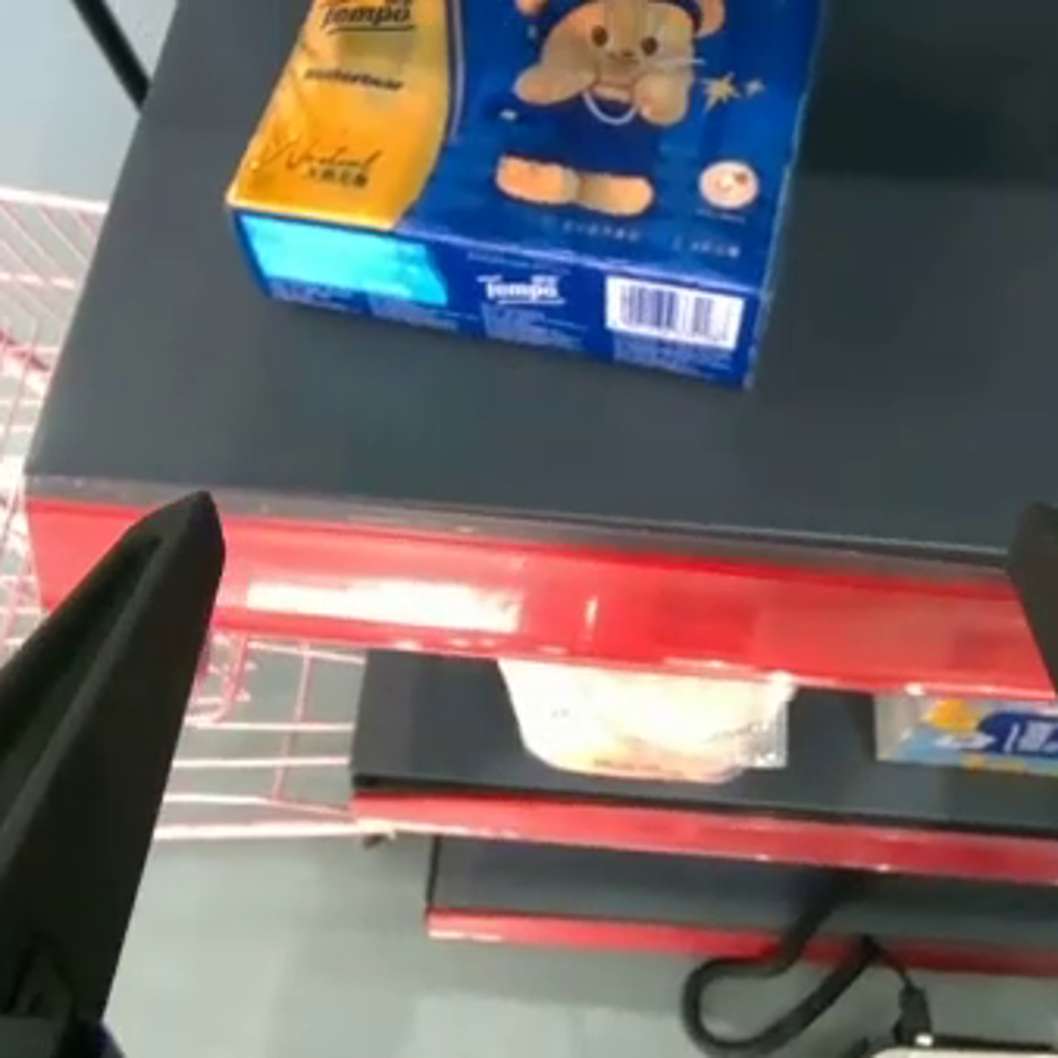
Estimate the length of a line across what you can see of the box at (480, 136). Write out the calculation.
Actual size ≈ 15.8 cm
Edge pixels: (274, 96), (787, 196)
Size in pixels = √((787 - 274)² + (196 - 96)²) = 523 px
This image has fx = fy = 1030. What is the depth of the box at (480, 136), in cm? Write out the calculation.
Distance = focal length · actual size / size in pixels = 1030 · 15.8 / 523 = 31.1 cm
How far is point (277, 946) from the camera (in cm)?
121.5
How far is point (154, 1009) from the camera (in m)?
1.203
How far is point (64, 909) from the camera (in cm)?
8.7
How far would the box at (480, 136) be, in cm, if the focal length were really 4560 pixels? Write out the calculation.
Distance = focal length · actual size / size in pixels = 4560 · 15.8 / 523 = 137.8 cm
